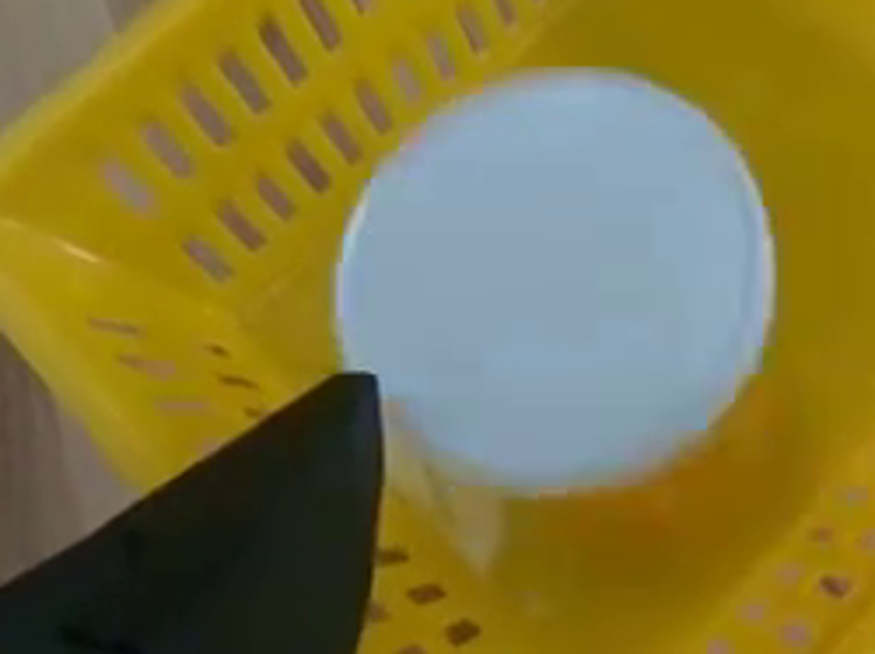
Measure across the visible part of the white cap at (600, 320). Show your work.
Actual span ≈ 4.3 cm
Edges: (417, 137), (706, 426)
Span in the image = √((706 − 417)² + (426 − 137)²) = 409 px
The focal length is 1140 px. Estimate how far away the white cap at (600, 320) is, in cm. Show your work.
Depth = focal length × actual span / span in the image = 1140 × 4.3 / 409 = 12.0 cm
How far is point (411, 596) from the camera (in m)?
0.149
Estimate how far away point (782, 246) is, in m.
0.185
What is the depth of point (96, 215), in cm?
15.0
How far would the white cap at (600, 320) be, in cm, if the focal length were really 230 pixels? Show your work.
Depth = focal length × actual span / span in the image = 230 × 4.3 / 409 = 2.4 cm
